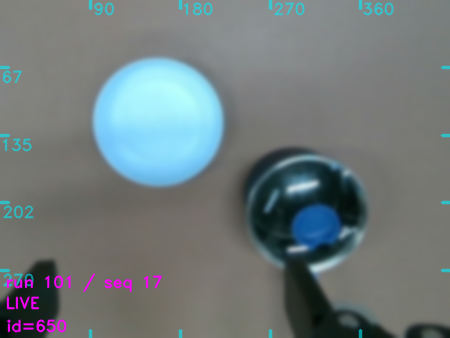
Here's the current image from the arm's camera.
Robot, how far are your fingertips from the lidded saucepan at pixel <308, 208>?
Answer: approximately 38.3 cm
